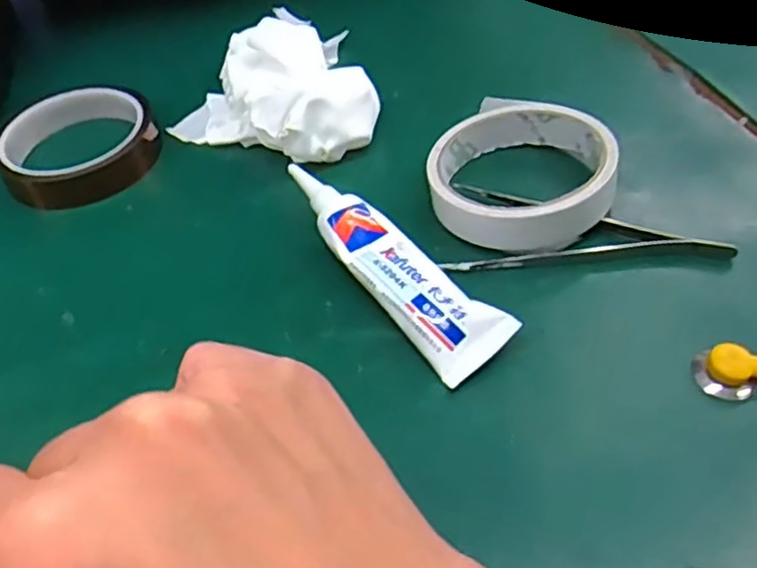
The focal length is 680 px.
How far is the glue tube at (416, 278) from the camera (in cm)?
31.1
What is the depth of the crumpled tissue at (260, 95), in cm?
39.4
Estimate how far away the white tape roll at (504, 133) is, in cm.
33.3
